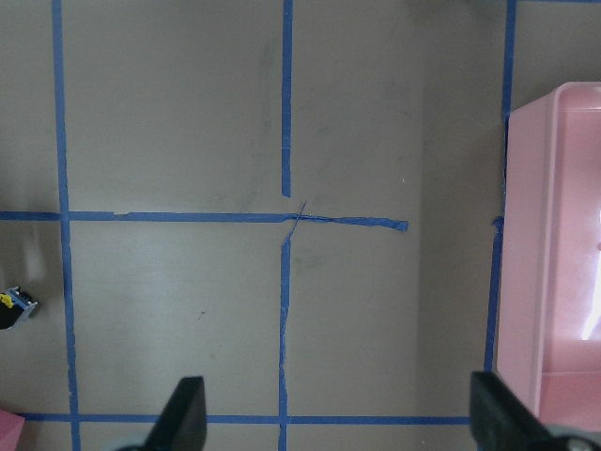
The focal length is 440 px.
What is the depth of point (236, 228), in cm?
48.1
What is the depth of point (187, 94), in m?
0.46
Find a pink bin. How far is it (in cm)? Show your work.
Location: (537, 333)
Endpoints: (548, 94), (548, 423)
Apparent size = 423 - 94 = 329 px
True size: about 30.8 cm
Distance from the camera = focal length * true size / apparent size = 440 * 30.8 / 329 = 41.2 cm
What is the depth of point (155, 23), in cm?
45.2
